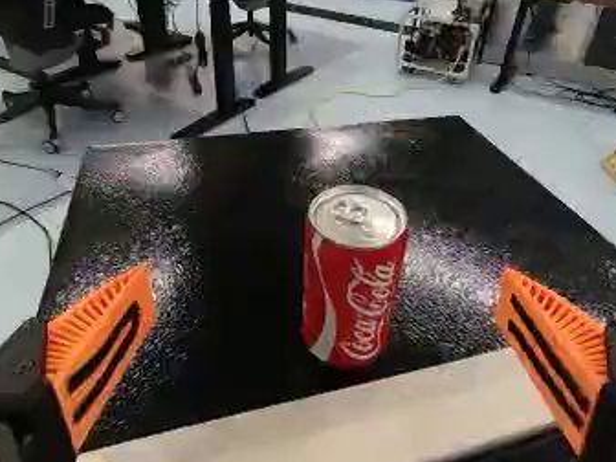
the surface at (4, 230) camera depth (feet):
5
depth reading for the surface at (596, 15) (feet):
9
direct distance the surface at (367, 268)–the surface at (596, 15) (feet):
11
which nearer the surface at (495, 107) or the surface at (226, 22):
surface at (226, 22)
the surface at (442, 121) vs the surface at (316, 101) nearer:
surface at (442, 121)
